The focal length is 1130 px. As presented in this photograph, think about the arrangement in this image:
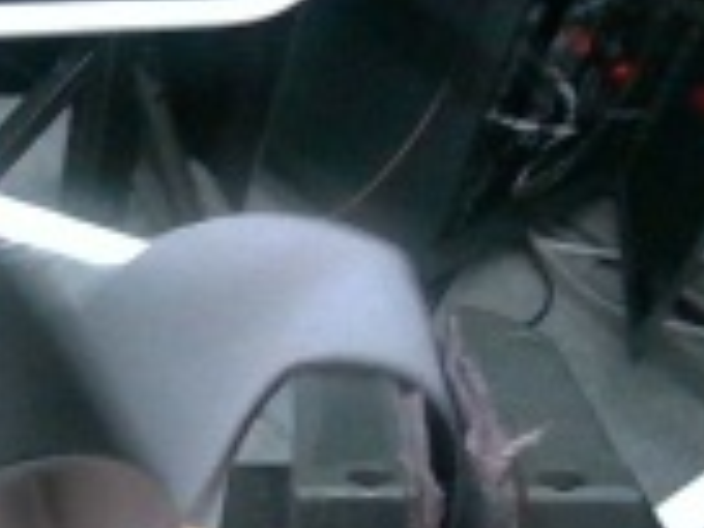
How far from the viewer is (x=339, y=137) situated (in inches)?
68.30

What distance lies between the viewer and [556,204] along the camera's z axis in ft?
6.907

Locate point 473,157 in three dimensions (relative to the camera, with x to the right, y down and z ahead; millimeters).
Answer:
(180, -155, 1712)

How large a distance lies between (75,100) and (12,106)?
0.419ft

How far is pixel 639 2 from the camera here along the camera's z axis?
6.422ft

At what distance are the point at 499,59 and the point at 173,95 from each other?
0.508 m

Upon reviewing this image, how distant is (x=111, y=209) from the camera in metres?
1.739

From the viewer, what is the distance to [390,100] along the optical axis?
64.98 inches

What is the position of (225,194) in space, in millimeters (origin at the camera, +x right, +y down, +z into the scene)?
(-200, -107, 1771)

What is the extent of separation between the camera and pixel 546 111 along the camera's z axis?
1.901 meters

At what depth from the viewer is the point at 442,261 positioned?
1.889m

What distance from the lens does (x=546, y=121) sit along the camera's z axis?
6.215 ft

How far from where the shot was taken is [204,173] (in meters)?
1.765

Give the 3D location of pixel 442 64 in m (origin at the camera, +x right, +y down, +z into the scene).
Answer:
(0.122, -0.270, 1.578)

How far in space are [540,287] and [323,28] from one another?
63.2 cm
